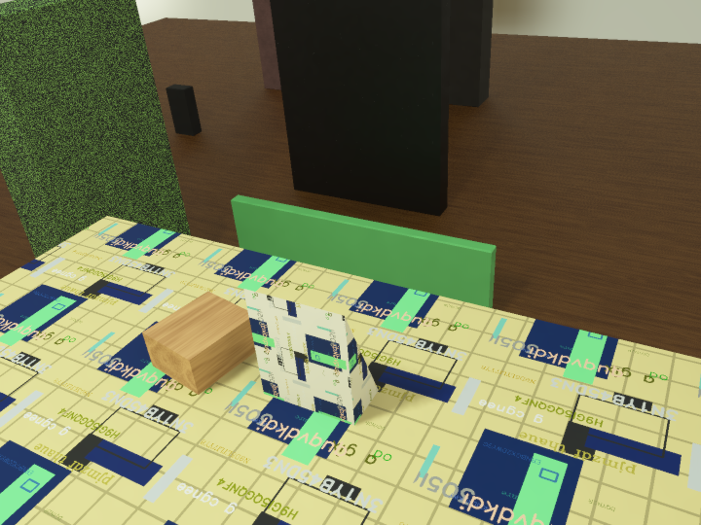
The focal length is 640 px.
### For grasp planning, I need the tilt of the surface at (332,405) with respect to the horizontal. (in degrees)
90°

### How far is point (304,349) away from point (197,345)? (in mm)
99 millimeters

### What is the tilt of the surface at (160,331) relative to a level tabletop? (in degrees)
0°

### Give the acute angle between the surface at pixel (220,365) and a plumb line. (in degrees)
0°

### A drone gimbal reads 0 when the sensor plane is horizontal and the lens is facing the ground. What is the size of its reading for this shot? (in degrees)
58°

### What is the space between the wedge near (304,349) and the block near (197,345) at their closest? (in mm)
34 millimeters

